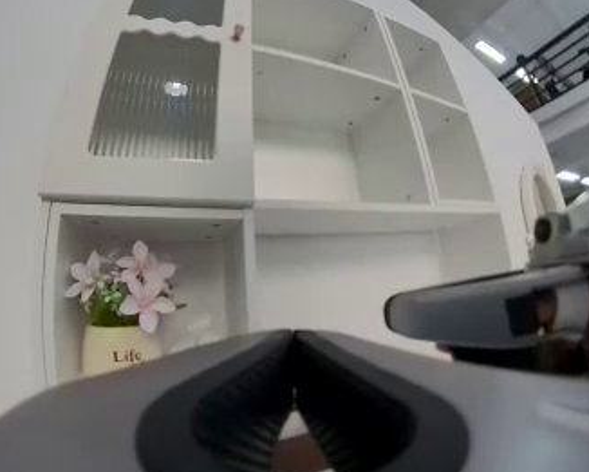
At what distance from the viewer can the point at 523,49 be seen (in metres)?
3.648

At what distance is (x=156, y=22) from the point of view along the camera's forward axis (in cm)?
35.9

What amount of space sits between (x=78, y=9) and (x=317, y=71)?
71.6 centimetres

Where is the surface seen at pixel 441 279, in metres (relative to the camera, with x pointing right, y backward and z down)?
(0.481, -0.845, 0.151)

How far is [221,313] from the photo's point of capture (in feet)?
1.806

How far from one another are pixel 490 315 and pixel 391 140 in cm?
61.3

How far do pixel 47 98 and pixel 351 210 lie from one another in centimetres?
71.7

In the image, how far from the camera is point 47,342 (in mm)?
264

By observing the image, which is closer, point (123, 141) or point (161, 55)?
point (123, 141)

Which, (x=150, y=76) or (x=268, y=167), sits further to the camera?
(x=268, y=167)

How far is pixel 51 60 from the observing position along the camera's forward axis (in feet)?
1.473

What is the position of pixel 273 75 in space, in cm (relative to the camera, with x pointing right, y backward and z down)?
(-4.3, -51.7, -34.2)

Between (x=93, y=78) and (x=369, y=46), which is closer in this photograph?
(x=93, y=78)

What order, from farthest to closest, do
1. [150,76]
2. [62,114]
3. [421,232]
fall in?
[421,232], [150,76], [62,114]

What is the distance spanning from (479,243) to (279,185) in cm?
61.1

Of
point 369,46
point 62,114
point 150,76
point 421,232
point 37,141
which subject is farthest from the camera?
point 421,232

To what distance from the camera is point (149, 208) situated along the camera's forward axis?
33.9cm

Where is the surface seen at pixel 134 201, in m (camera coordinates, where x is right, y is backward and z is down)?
(-0.211, -0.326, -0.041)

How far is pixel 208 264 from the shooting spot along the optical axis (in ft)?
1.841

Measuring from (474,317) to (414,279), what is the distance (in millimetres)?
733

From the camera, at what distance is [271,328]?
61.3 centimetres

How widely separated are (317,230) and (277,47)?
2.014ft

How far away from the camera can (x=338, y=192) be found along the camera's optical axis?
742 millimetres
